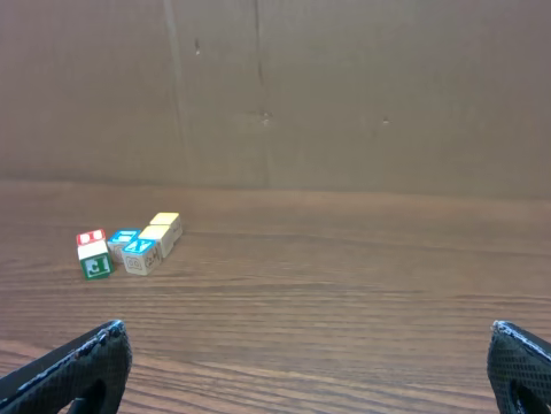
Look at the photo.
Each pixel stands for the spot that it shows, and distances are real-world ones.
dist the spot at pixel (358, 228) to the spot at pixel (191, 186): 324 mm
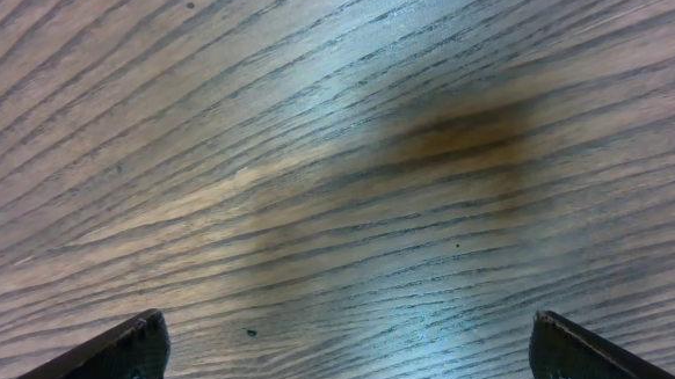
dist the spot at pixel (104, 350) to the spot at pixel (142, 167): 85 mm
